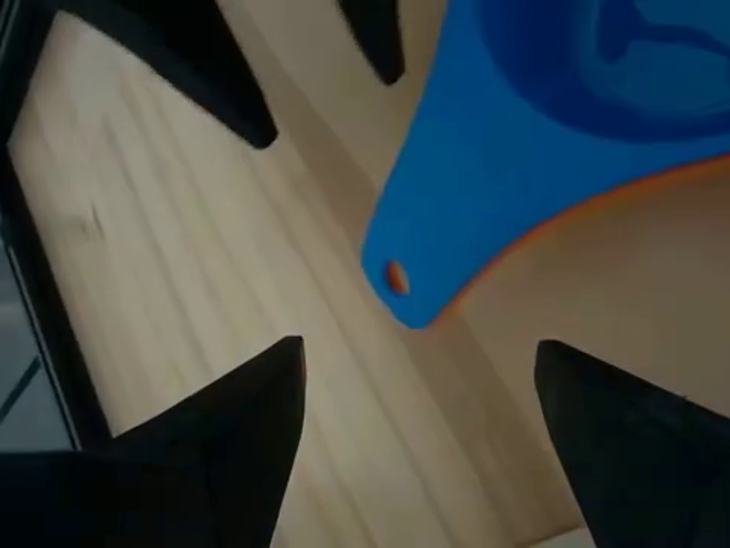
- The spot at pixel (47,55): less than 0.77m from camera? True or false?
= True.
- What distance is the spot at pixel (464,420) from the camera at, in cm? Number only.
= 16.0
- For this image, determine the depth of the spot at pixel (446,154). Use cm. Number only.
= 11.0
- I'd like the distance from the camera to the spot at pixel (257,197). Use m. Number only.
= 0.213
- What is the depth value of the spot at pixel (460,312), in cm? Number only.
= 15.8
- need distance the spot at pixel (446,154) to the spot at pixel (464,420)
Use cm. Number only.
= 9.2
